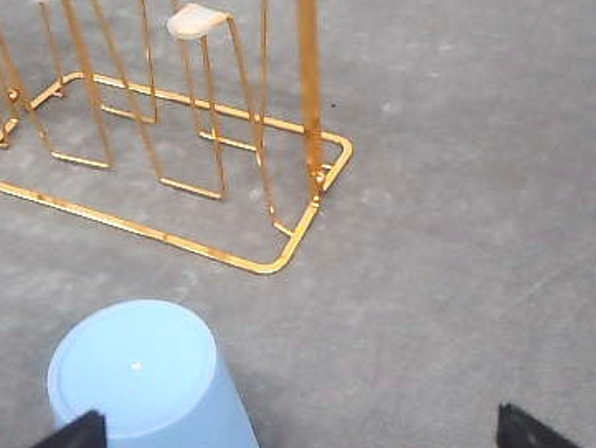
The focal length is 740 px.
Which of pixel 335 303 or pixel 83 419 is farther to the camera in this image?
pixel 335 303

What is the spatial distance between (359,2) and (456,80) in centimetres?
13.0

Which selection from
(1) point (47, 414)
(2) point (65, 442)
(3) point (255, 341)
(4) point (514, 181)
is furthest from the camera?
(4) point (514, 181)

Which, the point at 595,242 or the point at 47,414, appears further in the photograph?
the point at 595,242

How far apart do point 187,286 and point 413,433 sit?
14.7cm

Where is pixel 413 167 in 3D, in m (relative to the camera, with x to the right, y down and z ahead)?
(0.073, -0.035, 0.473)

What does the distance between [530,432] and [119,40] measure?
540 millimetres

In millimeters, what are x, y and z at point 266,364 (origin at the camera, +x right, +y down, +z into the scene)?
(-16, 71, 372)

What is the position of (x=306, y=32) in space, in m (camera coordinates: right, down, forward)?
(0.004, -0.094, 0.371)

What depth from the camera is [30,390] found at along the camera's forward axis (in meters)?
0.367

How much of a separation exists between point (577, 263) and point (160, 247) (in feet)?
0.768

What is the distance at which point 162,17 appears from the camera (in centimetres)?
61.5

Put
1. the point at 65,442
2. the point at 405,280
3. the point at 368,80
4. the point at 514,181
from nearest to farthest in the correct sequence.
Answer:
1. the point at 65,442
2. the point at 405,280
3. the point at 514,181
4. the point at 368,80

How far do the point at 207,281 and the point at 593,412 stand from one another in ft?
0.680

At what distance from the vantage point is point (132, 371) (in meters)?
0.245

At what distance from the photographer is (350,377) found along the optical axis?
0.365 meters

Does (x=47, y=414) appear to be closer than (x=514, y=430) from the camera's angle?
No

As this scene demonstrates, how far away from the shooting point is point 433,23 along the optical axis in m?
0.593

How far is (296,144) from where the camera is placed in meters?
0.494

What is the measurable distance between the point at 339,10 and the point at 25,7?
10.31 inches

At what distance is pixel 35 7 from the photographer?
63.5cm

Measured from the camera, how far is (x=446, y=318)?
0.388 metres

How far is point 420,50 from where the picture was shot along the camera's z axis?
56.7 cm
